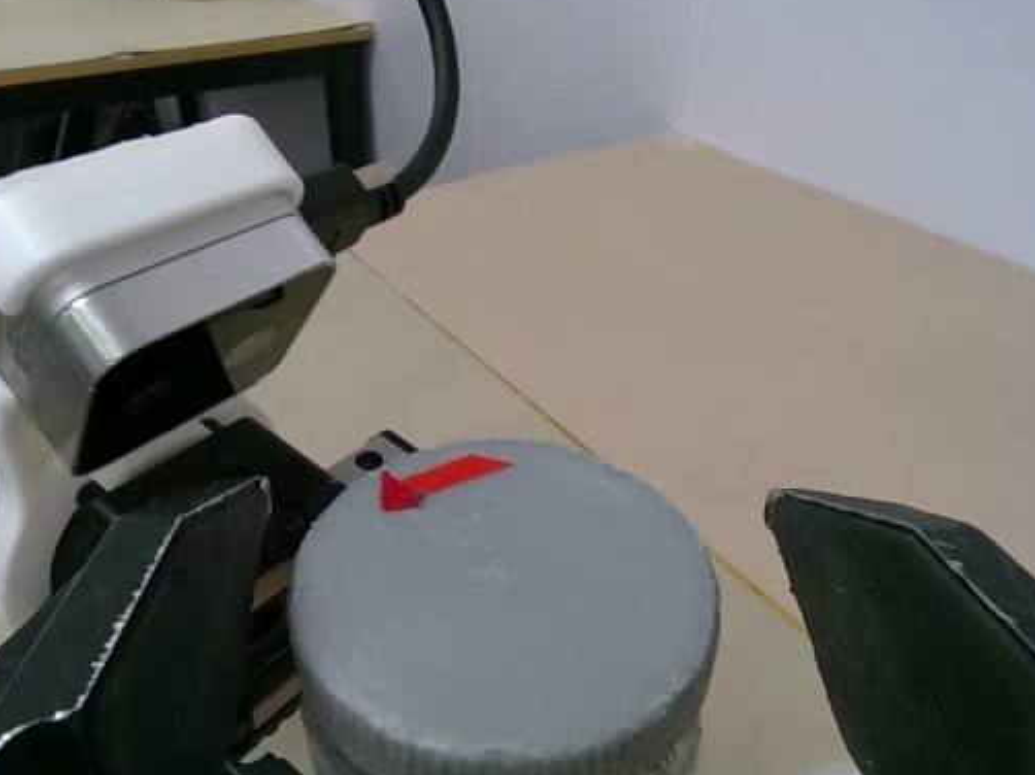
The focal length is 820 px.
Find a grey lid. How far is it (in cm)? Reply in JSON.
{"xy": [506, 637], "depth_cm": 8.2}
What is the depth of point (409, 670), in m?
0.08
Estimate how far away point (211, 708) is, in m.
0.07
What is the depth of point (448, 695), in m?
0.08
